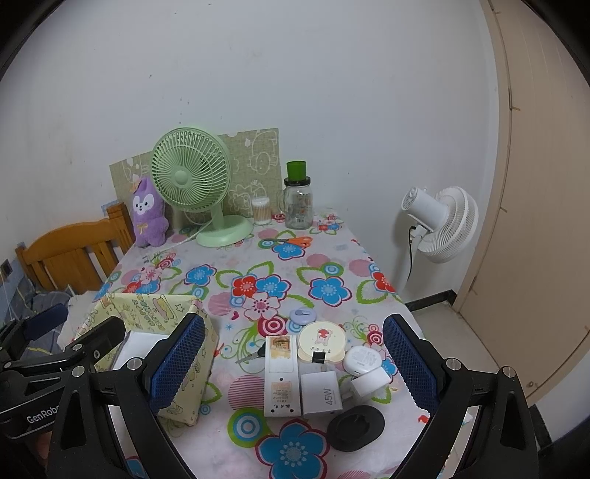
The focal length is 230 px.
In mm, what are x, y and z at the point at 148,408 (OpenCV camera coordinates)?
(-44, 48, 47)

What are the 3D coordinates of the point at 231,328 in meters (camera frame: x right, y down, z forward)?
(-0.105, 0.129, 0.362)

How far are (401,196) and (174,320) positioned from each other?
85.6 cm

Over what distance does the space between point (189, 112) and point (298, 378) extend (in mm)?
734

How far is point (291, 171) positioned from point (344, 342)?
444mm

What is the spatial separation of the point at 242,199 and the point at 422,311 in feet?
4.080

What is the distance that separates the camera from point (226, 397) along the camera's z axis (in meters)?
0.255

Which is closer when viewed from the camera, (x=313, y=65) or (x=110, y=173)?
(x=313, y=65)

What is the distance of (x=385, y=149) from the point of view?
702 mm

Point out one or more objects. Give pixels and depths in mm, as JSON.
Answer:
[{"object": "lilac disc", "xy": [303, 316], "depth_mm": 366}, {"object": "white floor fan", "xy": [439, 225], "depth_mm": 656}, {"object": "black disc", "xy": [356, 427], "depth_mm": 201}, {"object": "round cream case", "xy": [322, 341], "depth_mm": 323}, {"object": "white remote", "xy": [279, 372], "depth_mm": 266}]

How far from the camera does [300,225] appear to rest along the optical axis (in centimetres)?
64.4

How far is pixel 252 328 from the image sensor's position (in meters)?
0.363

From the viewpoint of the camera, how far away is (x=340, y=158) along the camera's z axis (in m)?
0.703

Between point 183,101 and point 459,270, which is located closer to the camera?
point 183,101

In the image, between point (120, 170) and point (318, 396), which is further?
point (120, 170)

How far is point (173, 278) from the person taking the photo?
48.7cm

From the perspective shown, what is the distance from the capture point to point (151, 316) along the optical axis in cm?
30.7

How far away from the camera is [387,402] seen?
9.12 inches
